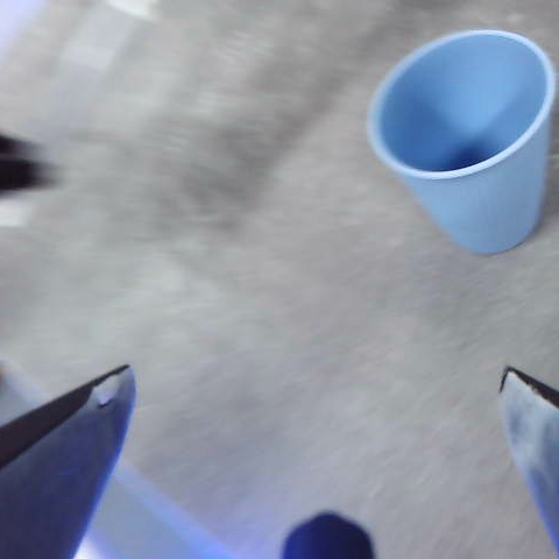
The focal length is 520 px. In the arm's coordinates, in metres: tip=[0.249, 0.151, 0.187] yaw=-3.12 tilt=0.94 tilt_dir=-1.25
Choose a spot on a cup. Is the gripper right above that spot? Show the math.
Cup: at (468, 133)
Spot straight below the gripper: (442, 482)
Error right in the image ≈ 0.045 m
Error up in the image ≈ 0.173 m
Image right, in the arm's axes = (cos(yaw), sin(yaw)) = (cos(-3.12), sin(-3.12)) = (-1.000, -0.022)
Image up, in the arm's axes = (-sin(yaw), cos(yaw)) = (0.022, -1.000)
Move = error right × image right + error up × image up = 0.045 × (-1.000, -0.022) + 0.173 × (0.022, -1.000) = (-0.041, -0.174) m
Target = tip + move = (0.249, 0.151) + (-0.041, -0.174) = (0.208, -0.023) m
Length of the move = √((-0.041)² + (-0.174)²) = 0.179 m
Lined up (within 0.02 m)? 0.179 ≥ 0.02, so no
